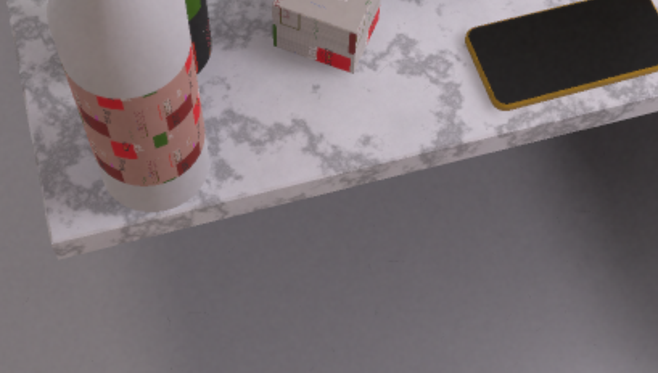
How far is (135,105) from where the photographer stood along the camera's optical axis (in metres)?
0.63

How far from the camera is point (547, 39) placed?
81.7 centimetres

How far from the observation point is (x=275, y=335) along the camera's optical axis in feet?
4.47

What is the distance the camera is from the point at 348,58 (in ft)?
2.60

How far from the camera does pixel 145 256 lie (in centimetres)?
140.8

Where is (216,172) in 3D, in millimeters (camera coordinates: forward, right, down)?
(767, -80, -10)

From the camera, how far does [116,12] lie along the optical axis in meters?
0.57

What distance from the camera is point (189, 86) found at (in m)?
0.65

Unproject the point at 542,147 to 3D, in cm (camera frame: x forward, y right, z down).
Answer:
(149.6, 29.8, -5.5)

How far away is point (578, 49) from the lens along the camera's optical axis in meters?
0.81

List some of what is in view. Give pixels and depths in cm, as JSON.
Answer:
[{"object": "bottle", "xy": [124, 40], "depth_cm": 57.8}, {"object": "box", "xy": [325, 12], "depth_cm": 76.8}, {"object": "phone", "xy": [571, 49], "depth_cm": 81.3}]
